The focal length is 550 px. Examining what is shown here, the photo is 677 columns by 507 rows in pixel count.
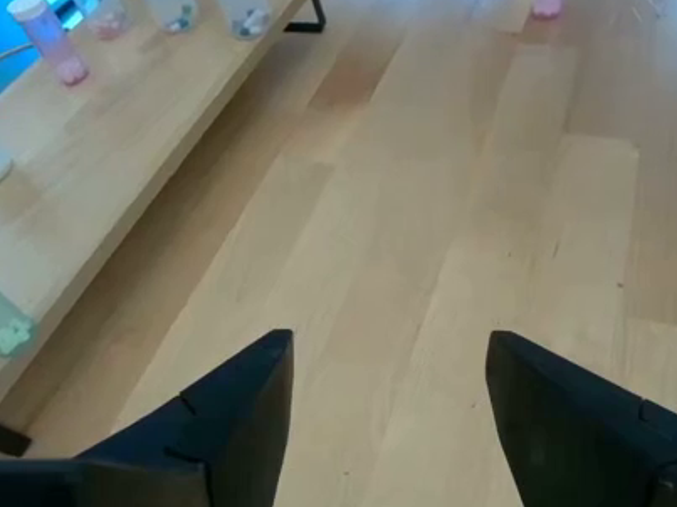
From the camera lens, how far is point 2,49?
2.574 m

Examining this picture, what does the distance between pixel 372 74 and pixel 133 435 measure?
410mm

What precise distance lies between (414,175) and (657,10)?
0.809 feet

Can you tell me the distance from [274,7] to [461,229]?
24.4cm

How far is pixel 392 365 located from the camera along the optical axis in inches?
11.01

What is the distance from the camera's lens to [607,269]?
0.290 meters

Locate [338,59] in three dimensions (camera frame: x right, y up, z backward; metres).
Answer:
(0.000, 0.162, -0.459)

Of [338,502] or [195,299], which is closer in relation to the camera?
[338,502]

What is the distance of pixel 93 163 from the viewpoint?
358mm

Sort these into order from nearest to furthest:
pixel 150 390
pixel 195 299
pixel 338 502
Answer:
pixel 338 502
pixel 150 390
pixel 195 299

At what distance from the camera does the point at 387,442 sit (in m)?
0.255

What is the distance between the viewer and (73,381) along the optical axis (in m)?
0.309

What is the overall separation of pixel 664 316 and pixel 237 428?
10.47 inches

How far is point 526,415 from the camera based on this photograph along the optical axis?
8.7 cm

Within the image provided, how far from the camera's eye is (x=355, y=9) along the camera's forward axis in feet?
1.652

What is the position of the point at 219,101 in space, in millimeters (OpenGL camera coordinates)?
(-84, 106, -384)

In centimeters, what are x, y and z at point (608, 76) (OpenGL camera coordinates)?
(19.1, 12.5, -38.5)

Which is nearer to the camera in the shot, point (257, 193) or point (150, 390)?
point (150, 390)

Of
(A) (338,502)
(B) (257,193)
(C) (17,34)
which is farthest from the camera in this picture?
(C) (17,34)

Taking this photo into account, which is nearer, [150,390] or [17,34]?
[150,390]

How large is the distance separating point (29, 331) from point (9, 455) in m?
0.068

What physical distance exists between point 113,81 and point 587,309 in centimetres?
36.6

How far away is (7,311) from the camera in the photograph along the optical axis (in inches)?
10.52
